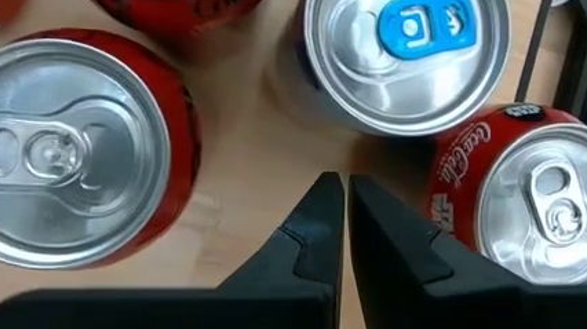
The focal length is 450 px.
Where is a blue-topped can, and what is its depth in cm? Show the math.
Pixel: (394, 46)
Edges: (299, 4), (507, 50)
Span in the image = √((507 - 299)² + (50 - 4)²) = 213 px
True span ≈ 5.3 cm
Distance from the camera = focal length × true span / span in the image = 450 × 5.3 / 213 = 11.2 cm
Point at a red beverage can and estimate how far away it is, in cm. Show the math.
Pixel: (61, 160)
Edges: (62, 29), (62, 267)
Span in the image = 267 - 29 = 238 px
True span ≈ 5.7 cm
Distance from the camera = focal length × true span / span in the image = 450 × 5.7 / 238 = 10.8 cm
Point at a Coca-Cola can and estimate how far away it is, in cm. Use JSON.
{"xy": [536, 198], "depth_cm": 12.3}
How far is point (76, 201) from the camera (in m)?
0.106
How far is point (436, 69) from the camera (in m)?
0.109
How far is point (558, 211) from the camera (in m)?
0.126
